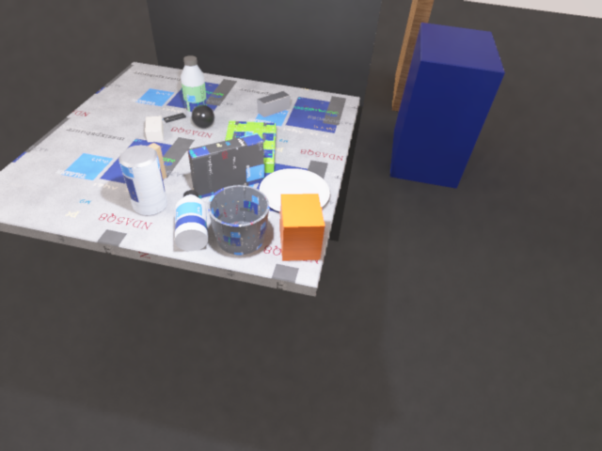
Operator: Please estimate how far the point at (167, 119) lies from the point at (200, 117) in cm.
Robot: approximately 10 cm
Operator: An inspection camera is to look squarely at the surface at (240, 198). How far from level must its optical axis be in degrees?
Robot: approximately 6°
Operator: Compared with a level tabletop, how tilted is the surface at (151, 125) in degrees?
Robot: approximately 2°
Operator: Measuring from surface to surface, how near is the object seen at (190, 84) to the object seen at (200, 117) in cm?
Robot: approximately 2 cm
